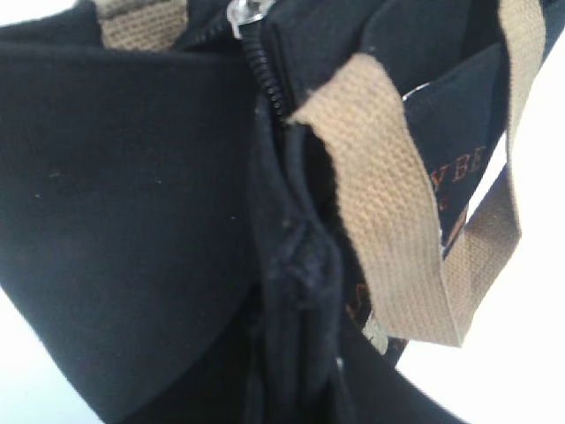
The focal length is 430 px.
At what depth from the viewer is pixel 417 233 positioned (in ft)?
0.350

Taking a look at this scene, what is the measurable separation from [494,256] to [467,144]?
6.3 cm

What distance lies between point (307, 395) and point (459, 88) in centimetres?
10.2

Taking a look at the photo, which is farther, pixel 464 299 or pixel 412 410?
pixel 464 299

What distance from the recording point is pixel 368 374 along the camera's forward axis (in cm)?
7.5

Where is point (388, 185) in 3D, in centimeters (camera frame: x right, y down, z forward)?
(2.3, -0.3, 9.5)

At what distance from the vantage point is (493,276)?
192mm

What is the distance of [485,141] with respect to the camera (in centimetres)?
16.5

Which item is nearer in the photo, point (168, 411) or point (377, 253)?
point (168, 411)

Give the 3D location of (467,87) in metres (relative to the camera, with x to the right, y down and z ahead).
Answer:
(0.058, -0.035, 0.138)

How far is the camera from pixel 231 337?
0.087 m

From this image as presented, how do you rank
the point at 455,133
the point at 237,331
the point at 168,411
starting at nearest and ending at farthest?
1. the point at 168,411
2. the point at 237,331
3. the point at 455,133

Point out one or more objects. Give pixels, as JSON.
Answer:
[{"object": "zipper teeth", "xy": [268, 80]}]

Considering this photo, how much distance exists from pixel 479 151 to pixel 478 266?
5.8 centimetres

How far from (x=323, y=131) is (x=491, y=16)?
0.097m

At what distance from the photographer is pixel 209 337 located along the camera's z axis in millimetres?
151

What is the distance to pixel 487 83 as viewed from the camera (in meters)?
0.145

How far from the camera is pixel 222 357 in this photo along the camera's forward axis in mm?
81
